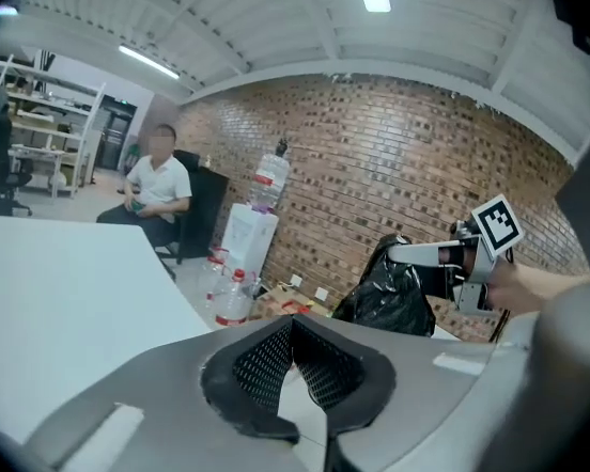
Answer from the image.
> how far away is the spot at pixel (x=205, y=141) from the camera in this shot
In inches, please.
The depth is 77.7 in.
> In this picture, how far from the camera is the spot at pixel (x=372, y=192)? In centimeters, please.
Estimated at 109.8 cm.
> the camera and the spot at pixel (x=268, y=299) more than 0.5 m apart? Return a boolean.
true
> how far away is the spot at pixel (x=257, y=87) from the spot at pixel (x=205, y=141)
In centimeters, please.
It's about 107.6 cm.
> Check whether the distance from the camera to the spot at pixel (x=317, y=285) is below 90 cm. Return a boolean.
false
